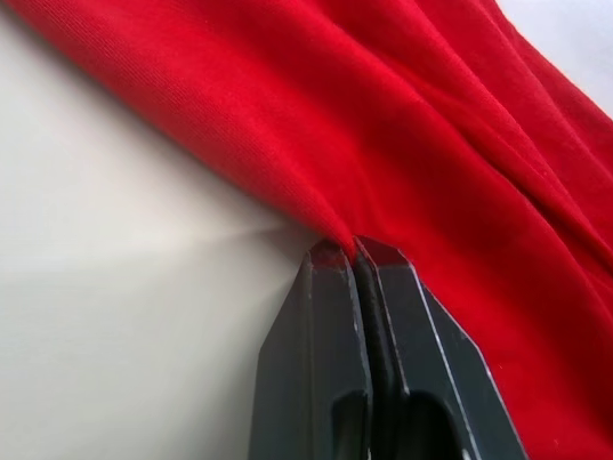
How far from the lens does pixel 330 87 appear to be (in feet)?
0.347

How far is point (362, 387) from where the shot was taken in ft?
0.185

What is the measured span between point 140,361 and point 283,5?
0.084 metres

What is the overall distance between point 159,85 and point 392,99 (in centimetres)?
5.4

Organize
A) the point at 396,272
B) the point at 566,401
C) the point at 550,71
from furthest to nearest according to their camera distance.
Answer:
the point at 550,71
the point at 566,401
the point at 396,272

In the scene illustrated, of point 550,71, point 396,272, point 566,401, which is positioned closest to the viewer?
point 396,272

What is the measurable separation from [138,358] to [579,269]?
0.101 m

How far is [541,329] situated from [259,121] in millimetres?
81

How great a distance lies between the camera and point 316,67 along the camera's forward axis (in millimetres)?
105

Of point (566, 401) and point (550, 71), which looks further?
point (550, 71)

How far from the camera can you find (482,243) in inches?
4.27

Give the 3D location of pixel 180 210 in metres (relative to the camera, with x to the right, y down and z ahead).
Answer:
(-0.027, -0.004, 0.094)

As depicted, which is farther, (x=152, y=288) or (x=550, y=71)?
(x=550, y=71)

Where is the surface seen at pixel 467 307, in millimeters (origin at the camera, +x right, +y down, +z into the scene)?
(37, 18, 105)

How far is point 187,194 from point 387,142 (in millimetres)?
48

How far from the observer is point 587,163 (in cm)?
13.4

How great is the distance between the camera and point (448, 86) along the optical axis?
0.397ft

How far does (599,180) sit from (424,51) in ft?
0.217

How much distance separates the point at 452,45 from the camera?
13.5 cm

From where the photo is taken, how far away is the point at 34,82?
0.306 feet

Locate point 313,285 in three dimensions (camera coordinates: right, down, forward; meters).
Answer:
(0.001, 0.009, 0.070)

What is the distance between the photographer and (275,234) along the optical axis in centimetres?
9.4

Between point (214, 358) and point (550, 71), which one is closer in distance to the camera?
point (214, 358)
